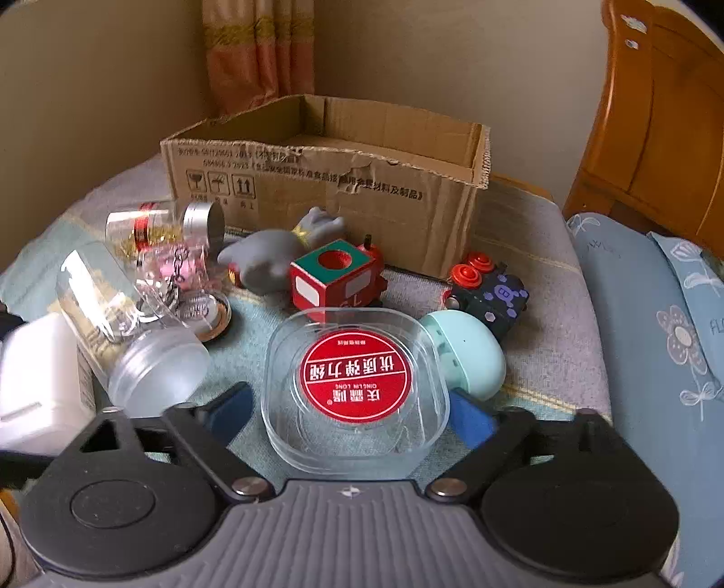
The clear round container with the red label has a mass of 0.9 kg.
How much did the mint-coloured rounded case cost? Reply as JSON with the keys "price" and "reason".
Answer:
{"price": null, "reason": "The price can't be told from the photo."}
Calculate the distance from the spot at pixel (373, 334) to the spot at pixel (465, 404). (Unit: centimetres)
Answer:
Approx. 4.7 cm
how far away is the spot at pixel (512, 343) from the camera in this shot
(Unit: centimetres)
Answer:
Approx. 20.1 cm
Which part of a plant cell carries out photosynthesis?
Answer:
The chloroplast
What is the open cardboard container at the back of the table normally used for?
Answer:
Packing, storing or shipping goods
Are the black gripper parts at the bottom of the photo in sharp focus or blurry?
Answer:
The black gripper parts at the bottom look blurry.
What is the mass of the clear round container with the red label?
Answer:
Its mass is 0.9 kg.
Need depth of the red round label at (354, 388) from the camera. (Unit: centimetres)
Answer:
Approx. 12.2 cm
